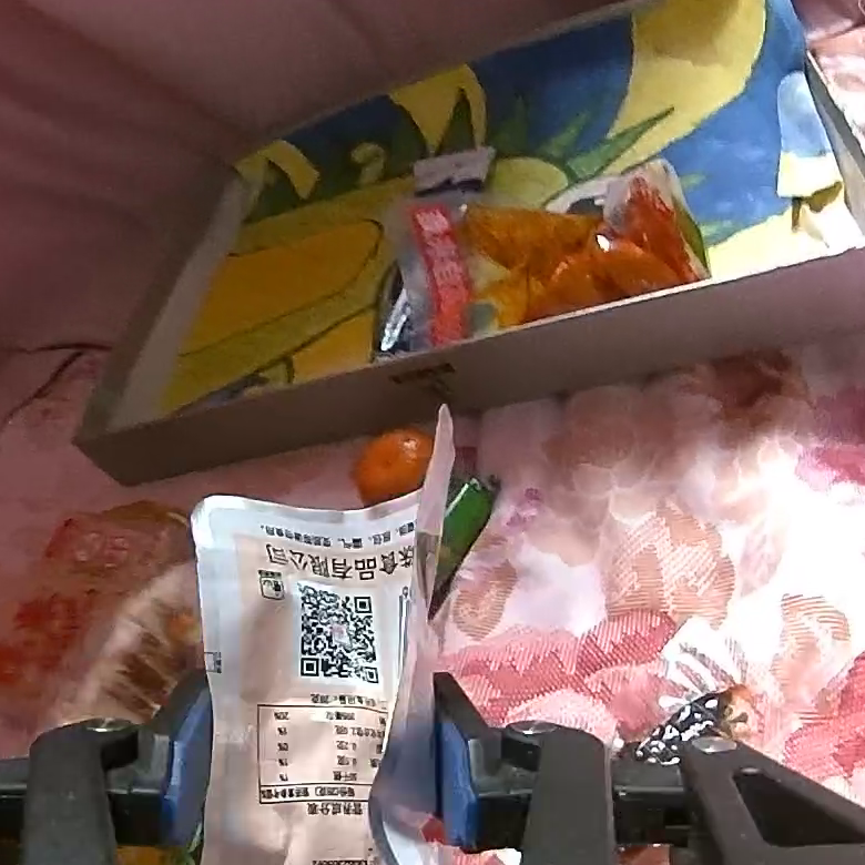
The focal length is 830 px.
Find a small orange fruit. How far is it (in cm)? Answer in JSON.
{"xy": [394, 467], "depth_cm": 28.4}
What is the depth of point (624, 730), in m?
0.211
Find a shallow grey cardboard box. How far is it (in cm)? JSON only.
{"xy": [843, 292], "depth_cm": 21.7}
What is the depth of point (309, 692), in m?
0.120
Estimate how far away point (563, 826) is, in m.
0.073
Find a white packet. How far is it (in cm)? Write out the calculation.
Position in the image: (313, 602)
Edges: (207, 664), (432, 662)
Span in pixels = √((432 - 207)² + (664 - 662)²) = 225 px
Physical span ≈ 3.3 cm
Distance from the camera = focal length × physical span / span in pixels = 830 × 3.3 / 225 = 12.2 cm
